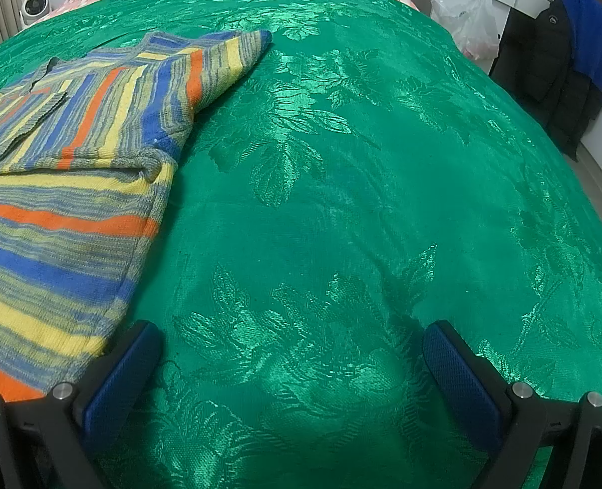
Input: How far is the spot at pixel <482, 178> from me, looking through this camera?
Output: 136 millimetres
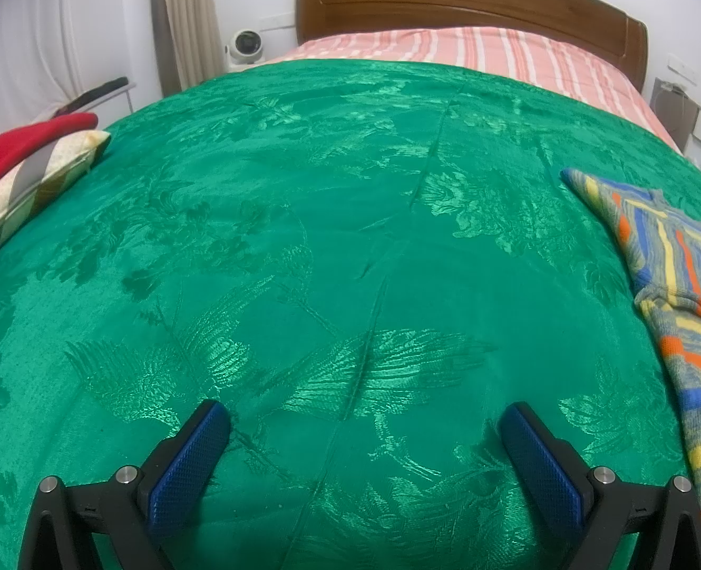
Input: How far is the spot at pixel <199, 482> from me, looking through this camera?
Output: 76 millimetres
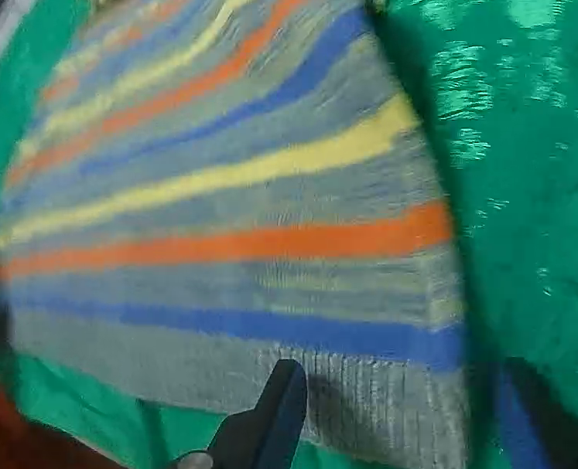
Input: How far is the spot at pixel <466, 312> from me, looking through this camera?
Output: 109 millimetres
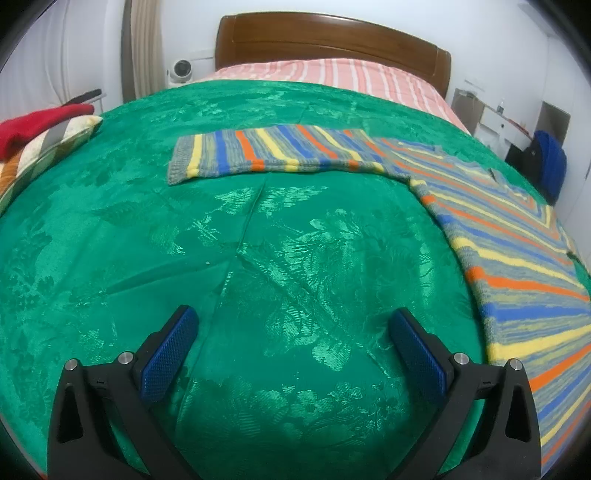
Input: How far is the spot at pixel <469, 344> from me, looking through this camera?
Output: 93 millimetres
